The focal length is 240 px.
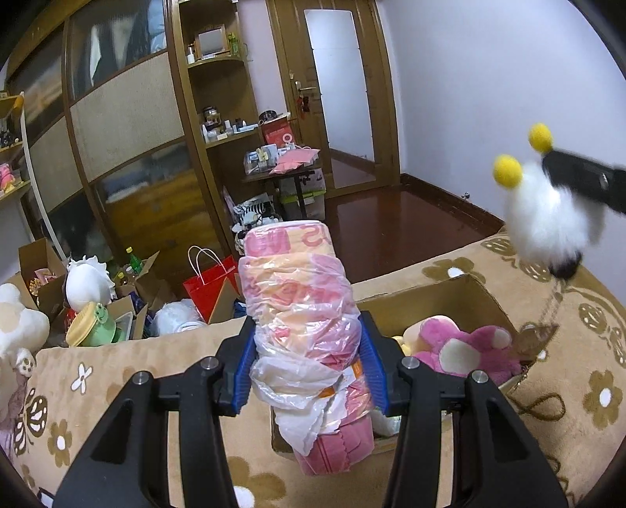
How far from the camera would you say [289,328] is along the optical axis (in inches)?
3.79

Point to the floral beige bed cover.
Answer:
[114,389]

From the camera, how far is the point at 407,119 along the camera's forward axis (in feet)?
5.530

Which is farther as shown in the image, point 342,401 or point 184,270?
point 184,270

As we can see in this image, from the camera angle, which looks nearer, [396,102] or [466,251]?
[466,251]

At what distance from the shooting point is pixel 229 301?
0.782 metres

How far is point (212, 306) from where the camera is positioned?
2.602 feet

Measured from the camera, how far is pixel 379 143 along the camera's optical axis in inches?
72.49

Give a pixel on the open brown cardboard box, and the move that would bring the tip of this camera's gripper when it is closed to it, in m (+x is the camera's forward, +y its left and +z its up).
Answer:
[462,293], offset (0.126, -0.191, -0.013)

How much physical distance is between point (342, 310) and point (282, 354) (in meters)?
0.032

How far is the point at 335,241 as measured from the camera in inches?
57.00

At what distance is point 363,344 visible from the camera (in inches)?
3.79

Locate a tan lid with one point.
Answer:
(92, 324)

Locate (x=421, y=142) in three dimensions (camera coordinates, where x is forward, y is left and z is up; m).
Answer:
(1.645, -0.908, 0.916)

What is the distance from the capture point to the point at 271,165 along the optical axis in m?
1.112

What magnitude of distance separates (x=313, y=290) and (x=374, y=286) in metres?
0.329

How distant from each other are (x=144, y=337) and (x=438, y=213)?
6.077ft

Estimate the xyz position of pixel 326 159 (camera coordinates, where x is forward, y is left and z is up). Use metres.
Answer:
(1.800, -0.136, 0.758)

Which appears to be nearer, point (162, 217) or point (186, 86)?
point (186, 86)

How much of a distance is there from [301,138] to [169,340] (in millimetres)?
1637

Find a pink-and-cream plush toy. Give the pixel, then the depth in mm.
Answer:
(462,348), 179 mm
